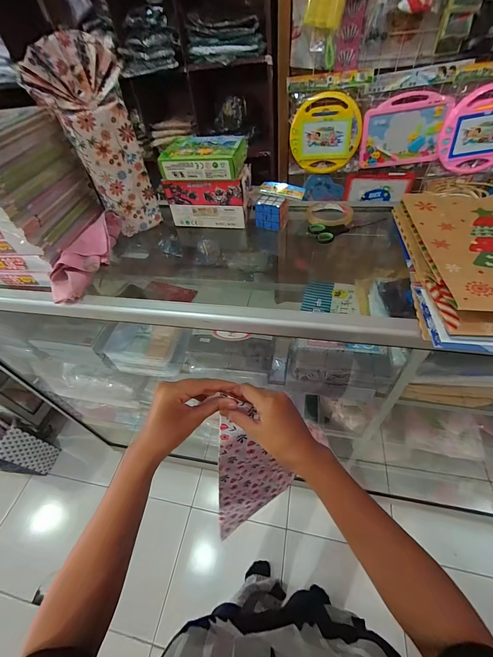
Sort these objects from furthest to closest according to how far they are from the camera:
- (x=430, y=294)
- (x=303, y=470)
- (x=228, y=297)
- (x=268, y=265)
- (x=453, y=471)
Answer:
(x=228, y=297)
(x=268, y=265)
(x=453, y=471)
(x=430, y=294)
(x=303, y=470)

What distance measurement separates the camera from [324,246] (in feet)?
4.945

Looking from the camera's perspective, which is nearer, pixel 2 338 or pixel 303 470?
pixel 303 470

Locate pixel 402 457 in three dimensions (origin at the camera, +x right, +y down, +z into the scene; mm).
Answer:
(437, 361, 787)

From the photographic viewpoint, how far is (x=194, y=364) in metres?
0.599

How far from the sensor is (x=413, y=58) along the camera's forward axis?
3.121ft

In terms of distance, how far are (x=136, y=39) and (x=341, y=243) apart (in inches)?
48.05

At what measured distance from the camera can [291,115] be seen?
45.13 inches

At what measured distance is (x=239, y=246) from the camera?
1.784m

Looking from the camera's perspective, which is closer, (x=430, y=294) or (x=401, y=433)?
(x=430, y=294)

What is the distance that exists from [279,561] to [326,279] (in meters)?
1.327

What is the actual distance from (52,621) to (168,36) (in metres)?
1.637

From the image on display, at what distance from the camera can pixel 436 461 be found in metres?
0.823

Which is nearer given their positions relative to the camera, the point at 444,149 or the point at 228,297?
the point at 444,149

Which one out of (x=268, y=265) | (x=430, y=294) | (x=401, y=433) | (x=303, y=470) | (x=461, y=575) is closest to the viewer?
(x=303, y=470)

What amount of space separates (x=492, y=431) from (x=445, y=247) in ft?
1.774

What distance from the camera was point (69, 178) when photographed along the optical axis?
539mm

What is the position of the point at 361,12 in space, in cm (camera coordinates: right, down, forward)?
(36.4, -99.8, 88.6)

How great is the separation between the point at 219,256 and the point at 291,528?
153.3 centimetres

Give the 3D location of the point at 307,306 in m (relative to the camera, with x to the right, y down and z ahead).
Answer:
(0.161, -0.058, 0.739)

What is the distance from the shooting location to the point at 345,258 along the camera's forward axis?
1.504m

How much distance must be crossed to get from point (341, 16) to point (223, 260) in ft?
4.046

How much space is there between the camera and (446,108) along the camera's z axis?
3.326 feet
